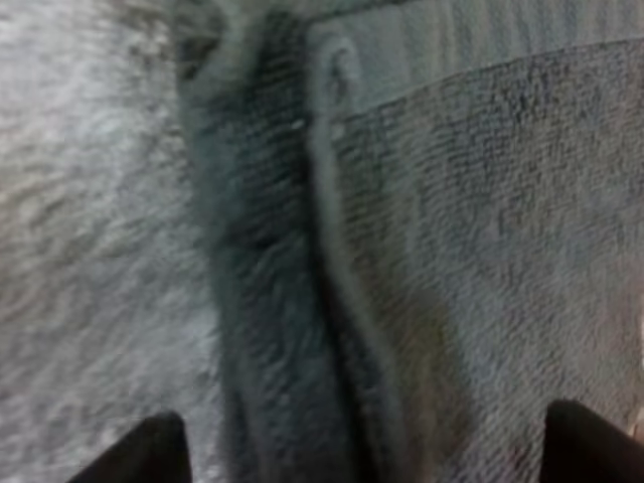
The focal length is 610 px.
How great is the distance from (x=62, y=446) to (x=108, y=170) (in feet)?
0.141

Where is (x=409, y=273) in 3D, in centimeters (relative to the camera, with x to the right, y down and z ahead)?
(1.6, 0.4, 12.8)

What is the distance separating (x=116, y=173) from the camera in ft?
0.301

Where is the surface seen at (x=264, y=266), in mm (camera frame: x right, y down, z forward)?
(-12, 2, 101)

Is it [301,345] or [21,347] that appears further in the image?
[301,345]

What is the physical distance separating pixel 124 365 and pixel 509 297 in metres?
0.111

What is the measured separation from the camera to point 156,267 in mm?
87

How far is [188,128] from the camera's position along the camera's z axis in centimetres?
8.7

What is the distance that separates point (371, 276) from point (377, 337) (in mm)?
13

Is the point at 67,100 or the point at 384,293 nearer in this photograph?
the point at 67,100

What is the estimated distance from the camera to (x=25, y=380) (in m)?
0.089

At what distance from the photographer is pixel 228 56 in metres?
0.091

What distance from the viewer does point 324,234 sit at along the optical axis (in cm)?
10.7

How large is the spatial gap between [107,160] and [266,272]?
0.030 m

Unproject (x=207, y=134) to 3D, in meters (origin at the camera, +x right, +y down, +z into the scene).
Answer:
(-0.018, -0.017, 0.089)

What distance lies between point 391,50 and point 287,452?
2.96 inches

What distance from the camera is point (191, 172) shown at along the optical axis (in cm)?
8.8

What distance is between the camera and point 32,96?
8.0cm

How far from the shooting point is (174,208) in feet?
0.287

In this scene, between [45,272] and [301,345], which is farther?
[301,345]

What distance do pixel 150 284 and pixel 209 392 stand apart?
21mm
